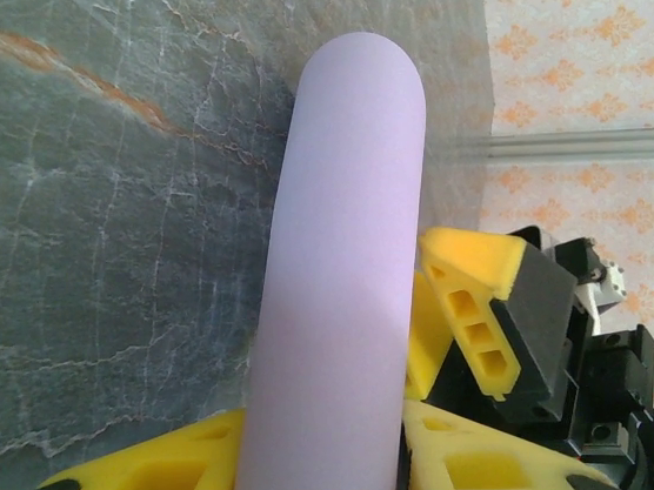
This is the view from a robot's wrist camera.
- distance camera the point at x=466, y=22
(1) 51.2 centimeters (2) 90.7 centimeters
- 1
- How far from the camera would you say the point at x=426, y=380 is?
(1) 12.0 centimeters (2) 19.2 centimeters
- 2
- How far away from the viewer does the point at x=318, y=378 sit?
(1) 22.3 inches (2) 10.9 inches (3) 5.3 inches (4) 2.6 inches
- 4
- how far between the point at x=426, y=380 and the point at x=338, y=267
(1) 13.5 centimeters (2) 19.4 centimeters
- 1
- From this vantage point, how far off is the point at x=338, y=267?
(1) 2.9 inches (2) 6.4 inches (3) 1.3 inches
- 1
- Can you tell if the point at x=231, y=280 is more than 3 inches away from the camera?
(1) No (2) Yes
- 2
